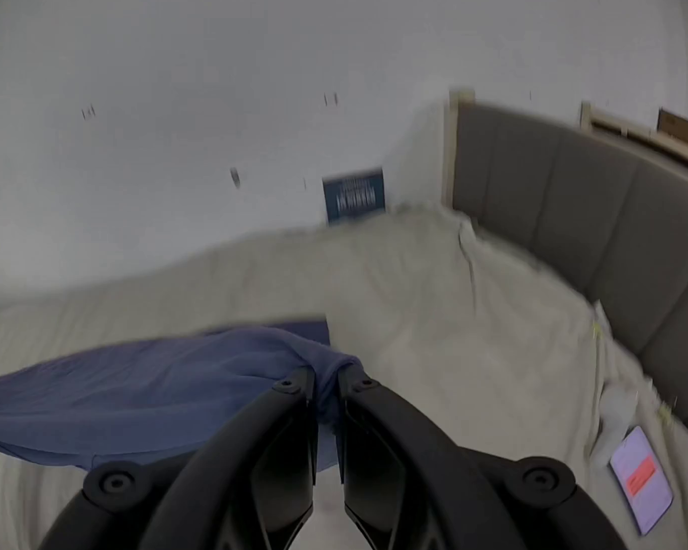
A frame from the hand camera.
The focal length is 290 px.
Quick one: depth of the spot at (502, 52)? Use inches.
23.9 inches.
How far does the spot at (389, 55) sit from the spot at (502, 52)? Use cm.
40.8 centimeters.
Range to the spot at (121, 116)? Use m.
0.459 meters.
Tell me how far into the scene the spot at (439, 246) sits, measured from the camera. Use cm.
59.7 centimeters.
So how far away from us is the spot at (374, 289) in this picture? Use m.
0.531 meters.
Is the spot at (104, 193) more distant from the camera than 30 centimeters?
Yes.
